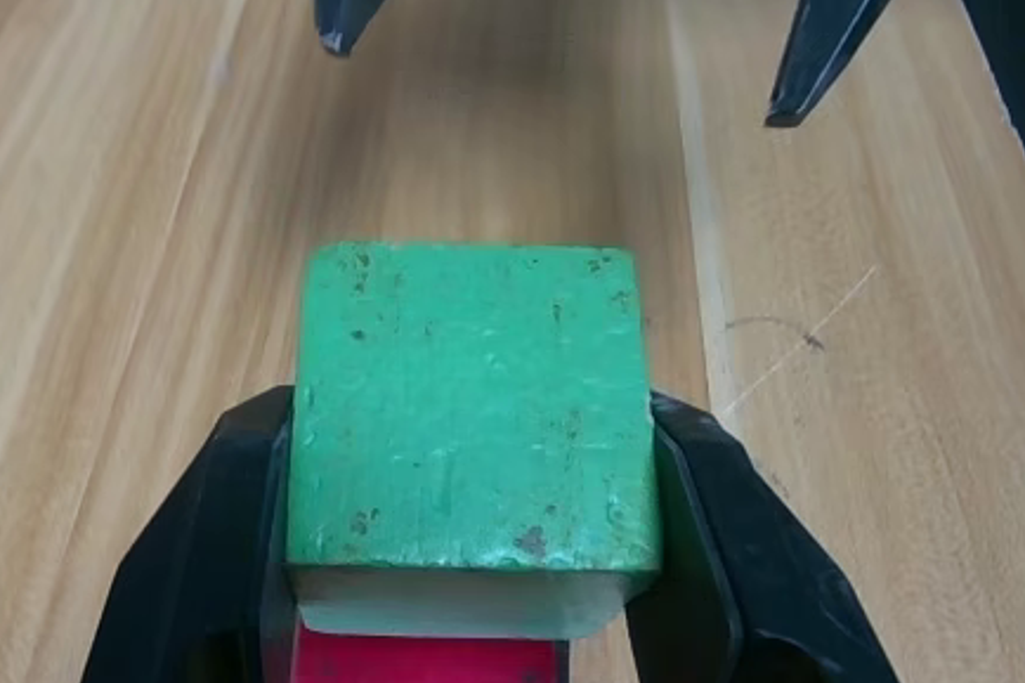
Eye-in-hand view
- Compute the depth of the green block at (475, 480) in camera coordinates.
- 95 mm.
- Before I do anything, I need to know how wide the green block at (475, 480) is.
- 38 mm.
